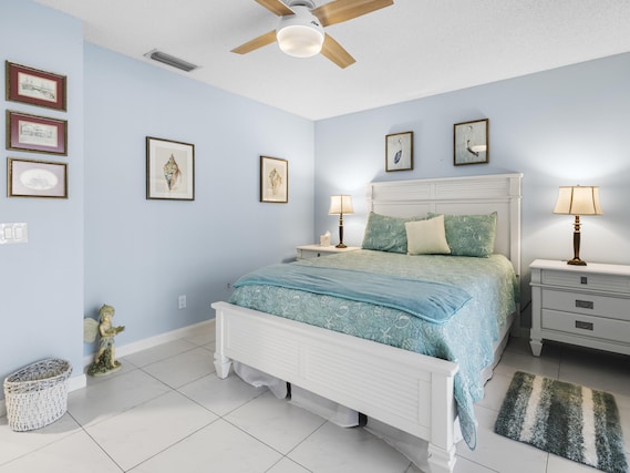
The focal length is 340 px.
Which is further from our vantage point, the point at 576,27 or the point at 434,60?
the point at 434,60

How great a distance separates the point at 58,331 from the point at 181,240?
1.23m

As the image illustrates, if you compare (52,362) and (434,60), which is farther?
(434,60)

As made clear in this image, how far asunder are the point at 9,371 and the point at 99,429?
0.69 m

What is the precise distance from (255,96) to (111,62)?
4.69ft

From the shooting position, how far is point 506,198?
324 cm

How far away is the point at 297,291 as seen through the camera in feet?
6.81

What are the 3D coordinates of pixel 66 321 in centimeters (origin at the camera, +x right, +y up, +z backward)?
(-164, -56, -233)

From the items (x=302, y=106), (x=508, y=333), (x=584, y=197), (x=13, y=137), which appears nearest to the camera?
(x=13, y=137)

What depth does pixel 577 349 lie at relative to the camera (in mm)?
2875

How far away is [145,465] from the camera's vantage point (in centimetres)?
164

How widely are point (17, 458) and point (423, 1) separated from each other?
3301 millimetres

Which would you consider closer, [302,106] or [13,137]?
[13,137]

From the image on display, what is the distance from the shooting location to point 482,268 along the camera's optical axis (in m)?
2.52

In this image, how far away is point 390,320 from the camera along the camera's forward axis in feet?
5.43

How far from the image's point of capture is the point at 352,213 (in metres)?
4.33

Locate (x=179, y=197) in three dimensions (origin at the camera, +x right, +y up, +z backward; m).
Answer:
(-1.26, 0.36, -3.26)

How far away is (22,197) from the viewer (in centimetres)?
212

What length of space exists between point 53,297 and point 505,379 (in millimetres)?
3116

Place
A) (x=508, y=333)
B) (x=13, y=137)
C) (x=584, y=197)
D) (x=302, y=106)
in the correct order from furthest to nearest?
(x=302, y=106) > (x=508, y=333) > (x=584, y=197) > (x=13, y=137)

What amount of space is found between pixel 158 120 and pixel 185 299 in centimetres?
167

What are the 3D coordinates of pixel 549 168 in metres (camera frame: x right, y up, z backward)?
(2.17, 0.62, -3.07)

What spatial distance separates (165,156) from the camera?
313 cm
